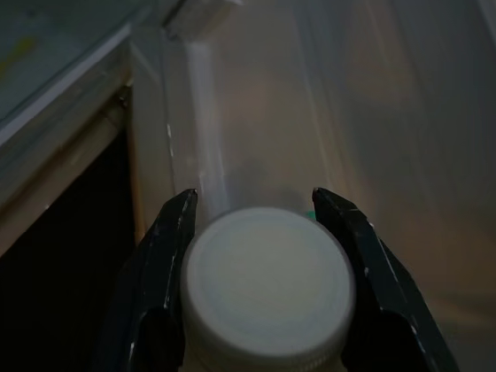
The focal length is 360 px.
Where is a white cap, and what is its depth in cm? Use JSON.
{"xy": [268, 285], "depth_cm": 7.1}
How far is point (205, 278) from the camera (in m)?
0.072
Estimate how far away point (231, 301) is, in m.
0.069
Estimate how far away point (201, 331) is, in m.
0.066
